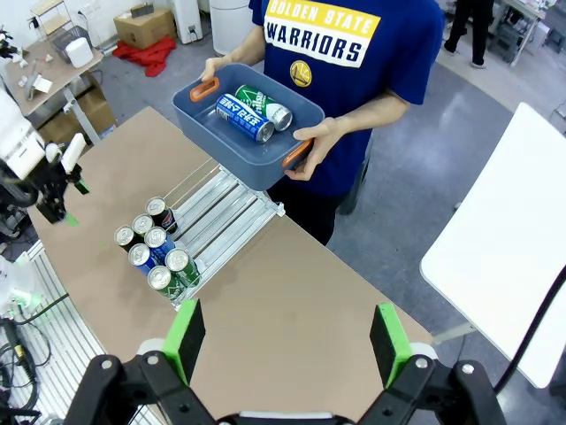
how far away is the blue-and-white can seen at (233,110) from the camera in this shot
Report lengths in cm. 63.2 centimetres
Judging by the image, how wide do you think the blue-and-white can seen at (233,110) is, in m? 0.049 metres
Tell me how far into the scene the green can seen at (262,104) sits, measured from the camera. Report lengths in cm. 64.5 centimetres
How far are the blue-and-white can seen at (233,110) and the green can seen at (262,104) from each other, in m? 0.064 metres
